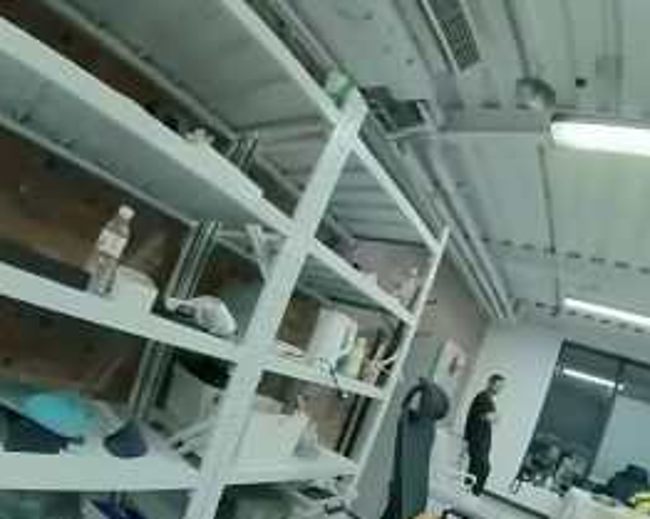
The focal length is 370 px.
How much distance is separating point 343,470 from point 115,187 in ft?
5.060

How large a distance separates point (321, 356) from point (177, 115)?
103.4cm

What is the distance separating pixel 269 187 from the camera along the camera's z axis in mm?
1834

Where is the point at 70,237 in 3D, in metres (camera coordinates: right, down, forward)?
(-0.890, -0.111, 1.216)

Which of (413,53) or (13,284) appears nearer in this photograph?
(13,284)

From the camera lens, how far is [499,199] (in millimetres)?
3075

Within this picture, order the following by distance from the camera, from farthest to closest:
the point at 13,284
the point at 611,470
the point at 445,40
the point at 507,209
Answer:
the point at 611,470, the point at 507,209, the point at 445,40, the point at 13,284

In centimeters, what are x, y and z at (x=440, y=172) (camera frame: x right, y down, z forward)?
(73.7, -58.1, 240.5)

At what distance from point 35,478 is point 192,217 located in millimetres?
1059

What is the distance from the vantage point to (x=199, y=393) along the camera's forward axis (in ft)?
4.403

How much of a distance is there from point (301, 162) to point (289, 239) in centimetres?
63.3

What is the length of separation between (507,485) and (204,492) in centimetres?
468.5

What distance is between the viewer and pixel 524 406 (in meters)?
4.422

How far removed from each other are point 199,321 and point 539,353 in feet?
16.618

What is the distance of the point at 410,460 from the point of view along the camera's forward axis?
1187 millimetres

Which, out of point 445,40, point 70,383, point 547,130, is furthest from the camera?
point 547,130

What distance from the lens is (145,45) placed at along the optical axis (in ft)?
4.006

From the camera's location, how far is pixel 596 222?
8.836ft

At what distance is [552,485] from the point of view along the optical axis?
3.817m

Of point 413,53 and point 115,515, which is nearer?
point 115,515

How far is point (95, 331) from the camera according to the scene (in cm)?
129.9

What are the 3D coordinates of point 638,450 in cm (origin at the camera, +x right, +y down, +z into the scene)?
(408.0, 227.0, 347.3)

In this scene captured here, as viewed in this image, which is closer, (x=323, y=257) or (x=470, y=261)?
(x=323, y=257)
